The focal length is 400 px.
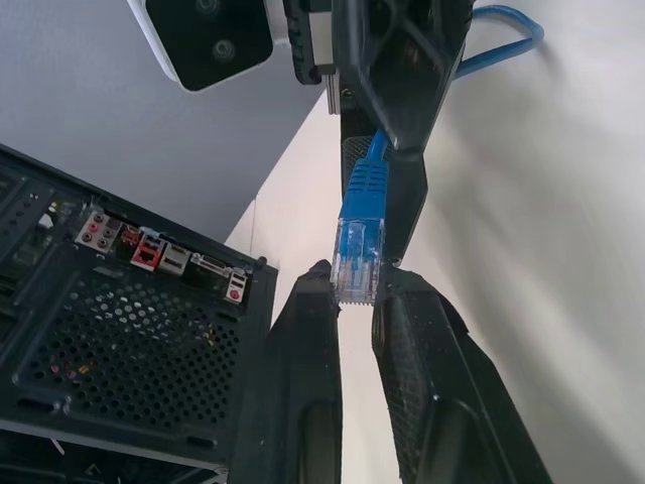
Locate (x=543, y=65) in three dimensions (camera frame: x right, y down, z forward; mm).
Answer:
(108, -88, 193)

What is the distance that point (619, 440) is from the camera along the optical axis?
107 millimetres

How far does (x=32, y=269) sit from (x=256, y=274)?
0.175 metres

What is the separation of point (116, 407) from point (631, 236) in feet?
0.918

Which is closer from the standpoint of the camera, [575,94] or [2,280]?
[575,94]

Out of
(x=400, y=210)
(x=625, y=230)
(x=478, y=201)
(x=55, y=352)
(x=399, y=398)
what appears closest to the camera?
(x=399, y=398)

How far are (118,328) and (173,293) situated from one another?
5.1 cm

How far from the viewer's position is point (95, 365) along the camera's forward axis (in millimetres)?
256

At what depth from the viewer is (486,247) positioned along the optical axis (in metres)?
0.174

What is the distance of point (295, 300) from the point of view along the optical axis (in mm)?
77

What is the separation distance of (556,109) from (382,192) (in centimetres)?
13.2

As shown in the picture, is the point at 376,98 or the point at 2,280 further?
the point at 2,280

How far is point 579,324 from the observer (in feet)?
0.417

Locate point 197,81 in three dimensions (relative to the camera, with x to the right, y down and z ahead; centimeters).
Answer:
(-4.4, -5.7, 13.8)

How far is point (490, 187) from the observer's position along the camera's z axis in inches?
7.36

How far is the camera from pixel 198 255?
0.352 metres

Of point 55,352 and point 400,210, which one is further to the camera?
point 55,352

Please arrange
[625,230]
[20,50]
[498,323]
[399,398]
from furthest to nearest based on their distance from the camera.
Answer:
[20,50] → [498,323] → [625,230] → [399,398]

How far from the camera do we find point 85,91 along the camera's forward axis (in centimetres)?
56.5

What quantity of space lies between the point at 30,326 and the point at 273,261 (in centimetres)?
22.1

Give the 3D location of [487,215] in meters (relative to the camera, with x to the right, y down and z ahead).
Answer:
(0.075, -0.013, 0.181)

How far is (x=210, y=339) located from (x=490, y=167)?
236 mm

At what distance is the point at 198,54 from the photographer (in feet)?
0.436
